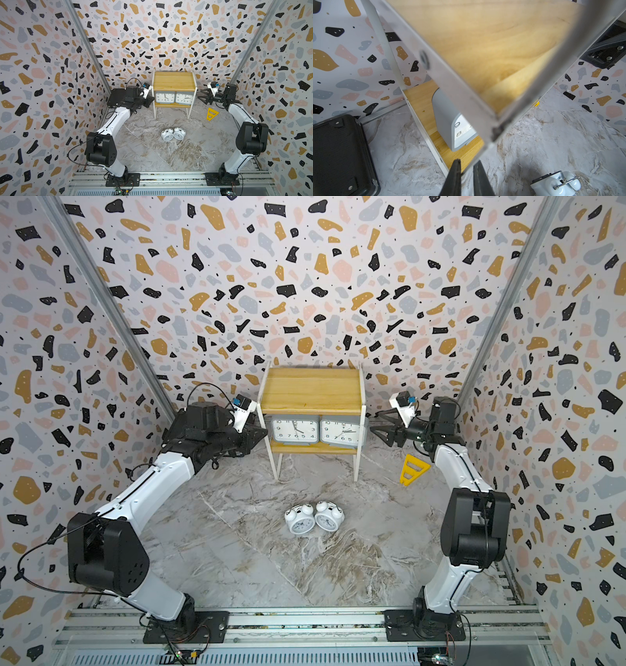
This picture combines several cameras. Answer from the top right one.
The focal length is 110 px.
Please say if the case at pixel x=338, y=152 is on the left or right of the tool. Left
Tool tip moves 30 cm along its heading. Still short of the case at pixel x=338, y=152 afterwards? No
